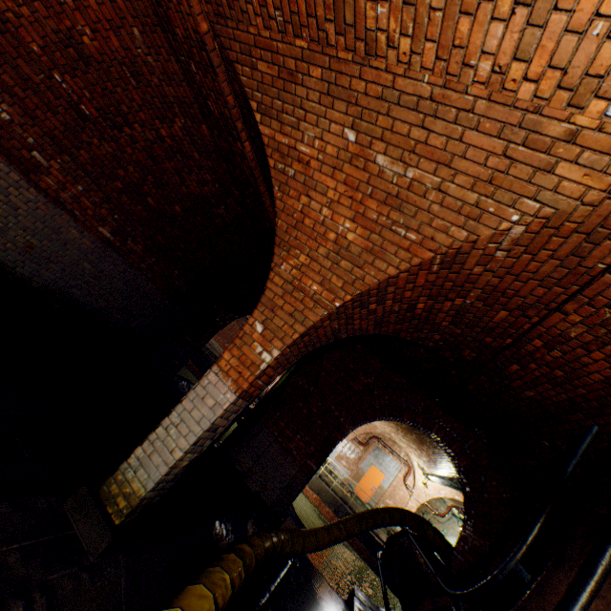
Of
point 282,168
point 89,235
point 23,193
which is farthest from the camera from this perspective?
point 89,235

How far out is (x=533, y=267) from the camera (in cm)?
255

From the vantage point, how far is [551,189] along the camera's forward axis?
1995mm

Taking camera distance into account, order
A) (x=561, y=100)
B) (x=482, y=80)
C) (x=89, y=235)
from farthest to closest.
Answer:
(x=89, y=235) → (x=482, y=80) → (x=561, y=100)

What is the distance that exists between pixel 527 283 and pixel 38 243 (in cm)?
737

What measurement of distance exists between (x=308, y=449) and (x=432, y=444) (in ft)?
22.8

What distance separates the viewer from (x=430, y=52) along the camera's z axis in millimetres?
1990

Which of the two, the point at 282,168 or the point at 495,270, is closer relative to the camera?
the point at 495,270

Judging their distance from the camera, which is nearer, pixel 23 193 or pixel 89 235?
pixel 23 193

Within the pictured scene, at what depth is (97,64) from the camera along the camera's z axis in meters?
4.28

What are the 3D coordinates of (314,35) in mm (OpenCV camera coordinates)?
(73, -2179, 2469)

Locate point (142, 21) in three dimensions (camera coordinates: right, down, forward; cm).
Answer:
(-201, -350, 377)

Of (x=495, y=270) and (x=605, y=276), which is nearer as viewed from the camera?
(x=605, y=276)

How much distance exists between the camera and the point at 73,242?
19.3ft

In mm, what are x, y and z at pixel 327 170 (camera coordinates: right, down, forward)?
(225, -1353, 3061)

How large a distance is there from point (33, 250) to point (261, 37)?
17.7 ft

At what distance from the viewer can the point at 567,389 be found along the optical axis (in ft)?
11.1

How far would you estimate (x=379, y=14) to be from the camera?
2.03m

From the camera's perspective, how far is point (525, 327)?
10.8 feet

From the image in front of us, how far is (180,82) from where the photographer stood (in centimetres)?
433

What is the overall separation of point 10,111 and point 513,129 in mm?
6164

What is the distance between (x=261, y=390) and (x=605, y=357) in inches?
132

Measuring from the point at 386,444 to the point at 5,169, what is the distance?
2172 cm
